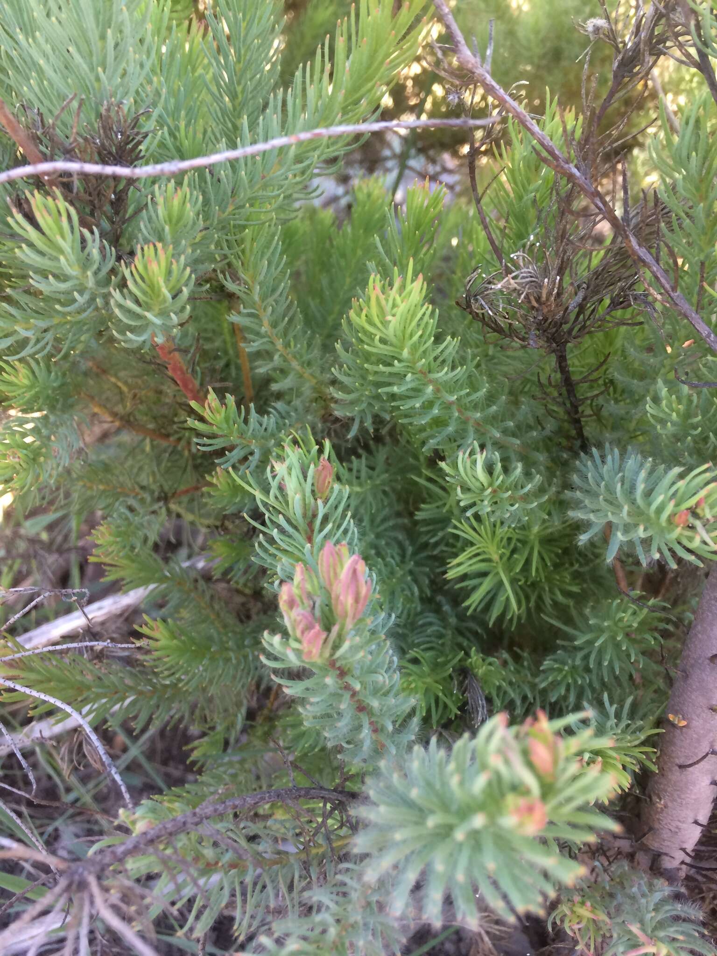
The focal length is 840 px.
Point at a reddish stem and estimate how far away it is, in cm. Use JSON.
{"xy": [179, 370], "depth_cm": 38.3}
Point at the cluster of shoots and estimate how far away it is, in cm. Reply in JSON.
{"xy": [325, 601], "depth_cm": 27.1}
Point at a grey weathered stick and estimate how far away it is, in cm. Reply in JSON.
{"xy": [203, 815], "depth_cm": 28.0}
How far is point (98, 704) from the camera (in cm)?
44.2
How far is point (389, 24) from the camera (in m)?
0.316
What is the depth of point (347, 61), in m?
0.324
